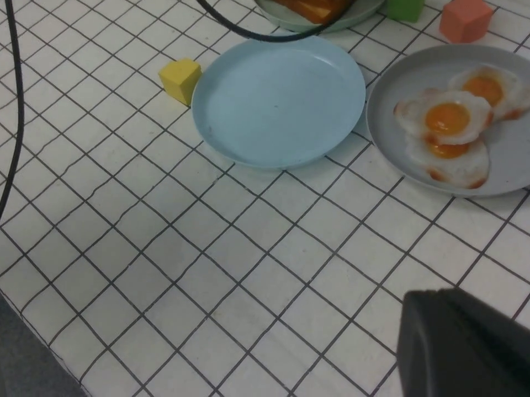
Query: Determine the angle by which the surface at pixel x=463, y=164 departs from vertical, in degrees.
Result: roughly 86°
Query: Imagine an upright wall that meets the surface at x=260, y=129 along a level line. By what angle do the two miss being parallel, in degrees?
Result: roughly 89°
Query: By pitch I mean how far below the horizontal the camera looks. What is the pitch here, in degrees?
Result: roughly 58°
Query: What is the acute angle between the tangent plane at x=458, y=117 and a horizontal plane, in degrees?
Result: roughly 7°
